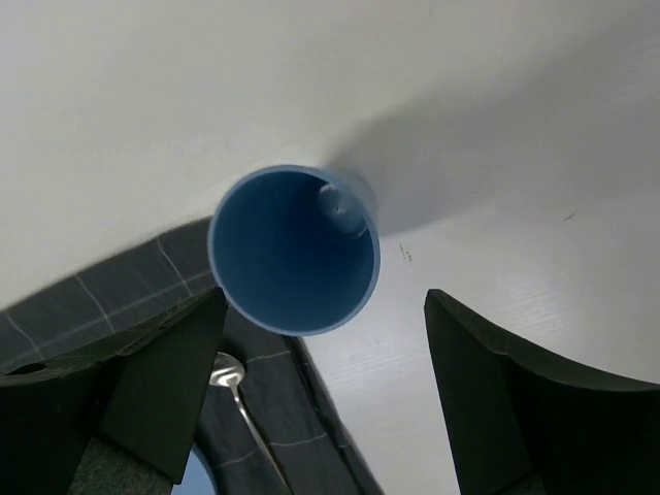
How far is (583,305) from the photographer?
30.7 centimetres

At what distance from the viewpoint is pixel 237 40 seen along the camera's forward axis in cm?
30.0

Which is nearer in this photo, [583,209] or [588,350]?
[583,209]

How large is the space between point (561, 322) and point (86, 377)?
32.8 centimetres

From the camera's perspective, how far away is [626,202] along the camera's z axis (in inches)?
11.14

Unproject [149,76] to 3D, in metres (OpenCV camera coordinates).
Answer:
(-0.151, -0.133, 0.319)

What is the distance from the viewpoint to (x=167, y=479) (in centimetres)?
10.1

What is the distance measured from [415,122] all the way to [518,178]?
0.279ft

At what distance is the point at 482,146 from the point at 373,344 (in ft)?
0.595

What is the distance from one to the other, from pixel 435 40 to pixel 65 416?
293 millimetres

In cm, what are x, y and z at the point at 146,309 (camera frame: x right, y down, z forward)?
(-17.9, 6.1, 37.5)

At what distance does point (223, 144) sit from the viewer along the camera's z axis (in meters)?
0.323

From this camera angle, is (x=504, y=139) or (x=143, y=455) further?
(x=504, y=139)

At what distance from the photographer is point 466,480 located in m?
0.100

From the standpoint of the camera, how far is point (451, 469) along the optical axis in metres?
0.366

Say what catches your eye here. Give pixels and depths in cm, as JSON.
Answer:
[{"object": "dark checked mat", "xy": [103, 294], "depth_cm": 38.0}, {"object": "upright blue cup", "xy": [294, 248], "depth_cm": 28.6}, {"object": "white desk", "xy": [495, 103], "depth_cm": 28.1}, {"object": "spoon", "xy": [229, 373], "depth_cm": 36.5}]

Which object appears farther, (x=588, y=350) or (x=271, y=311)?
(x=588, y=350)

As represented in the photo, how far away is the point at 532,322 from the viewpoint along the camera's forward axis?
31.7 cm
